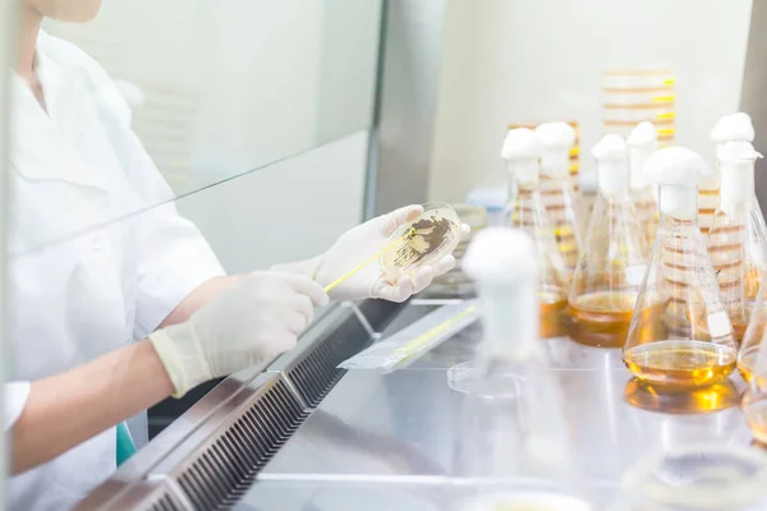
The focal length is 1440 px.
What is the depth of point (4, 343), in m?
1.040
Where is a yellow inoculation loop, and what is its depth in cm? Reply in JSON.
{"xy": [371, 259], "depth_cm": 140.0}
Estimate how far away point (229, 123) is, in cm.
135.6
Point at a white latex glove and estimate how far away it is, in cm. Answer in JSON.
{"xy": [238, 328], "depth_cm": 125.0}
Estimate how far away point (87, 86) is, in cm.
120.6
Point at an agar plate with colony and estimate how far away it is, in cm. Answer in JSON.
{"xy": [422, 242], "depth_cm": 140.4}
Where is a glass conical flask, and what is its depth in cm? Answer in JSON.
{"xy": [679, 288], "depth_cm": 135.6}
